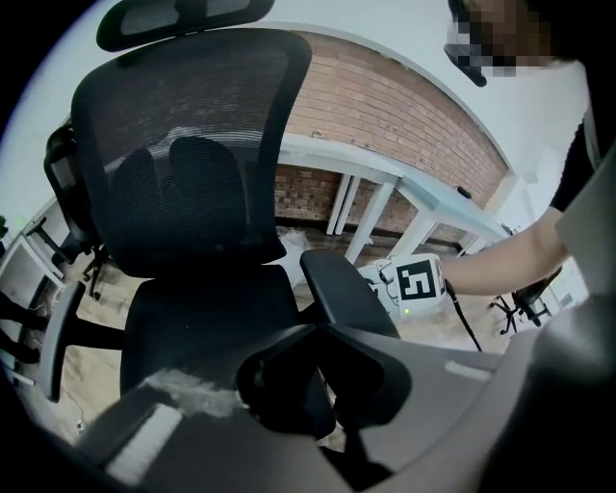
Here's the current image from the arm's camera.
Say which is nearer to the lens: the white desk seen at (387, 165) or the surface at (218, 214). surface at (218, 214)
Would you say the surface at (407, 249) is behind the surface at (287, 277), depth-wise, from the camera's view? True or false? true
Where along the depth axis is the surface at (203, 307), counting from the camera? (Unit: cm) 29.9
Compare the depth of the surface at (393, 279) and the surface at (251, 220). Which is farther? surface at (251, 220)
